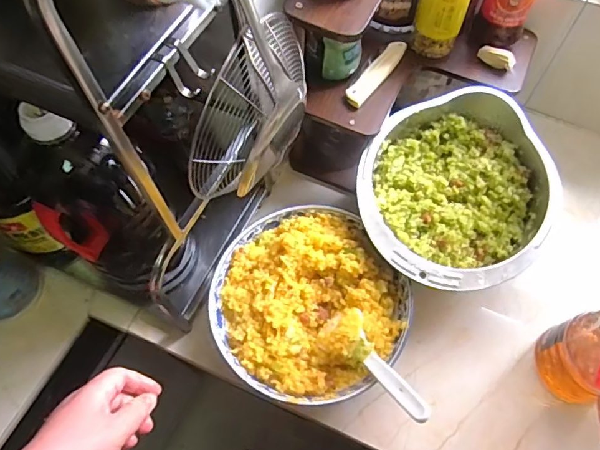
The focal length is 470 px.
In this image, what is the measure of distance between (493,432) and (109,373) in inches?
16.42

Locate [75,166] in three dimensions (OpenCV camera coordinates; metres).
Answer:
(-0.185, -0.049, 0.405)

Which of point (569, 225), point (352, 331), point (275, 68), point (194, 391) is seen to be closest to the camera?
point (275, 68)

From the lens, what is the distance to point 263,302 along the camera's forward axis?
1.749 ft

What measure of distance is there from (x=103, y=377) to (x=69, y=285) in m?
0.226

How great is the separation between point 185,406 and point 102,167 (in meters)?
0.945

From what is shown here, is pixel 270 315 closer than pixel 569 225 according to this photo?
Yes

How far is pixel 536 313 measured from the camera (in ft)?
1.930

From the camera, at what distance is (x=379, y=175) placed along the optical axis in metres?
0.595

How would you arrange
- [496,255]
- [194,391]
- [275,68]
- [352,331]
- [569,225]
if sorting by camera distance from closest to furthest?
[275,68]
[352,331]
[496,255]
[569,225]
[194,391]

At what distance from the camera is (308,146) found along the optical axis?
680 mm

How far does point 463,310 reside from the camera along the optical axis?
581 millimetres

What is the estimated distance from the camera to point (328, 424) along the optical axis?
537 mm

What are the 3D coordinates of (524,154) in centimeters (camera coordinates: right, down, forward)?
(29.1, -9.1, 57.5)

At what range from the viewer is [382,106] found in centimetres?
56.1

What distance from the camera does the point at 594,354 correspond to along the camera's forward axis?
1.511 feet

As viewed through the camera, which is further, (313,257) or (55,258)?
(55,258)

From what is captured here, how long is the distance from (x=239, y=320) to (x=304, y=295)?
78 mm

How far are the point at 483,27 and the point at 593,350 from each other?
420mm

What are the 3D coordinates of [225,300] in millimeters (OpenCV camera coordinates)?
(-83, 86, 544)

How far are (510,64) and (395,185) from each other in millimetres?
218

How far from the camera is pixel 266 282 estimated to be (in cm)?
53.9

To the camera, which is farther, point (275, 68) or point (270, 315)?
point (270, 315)
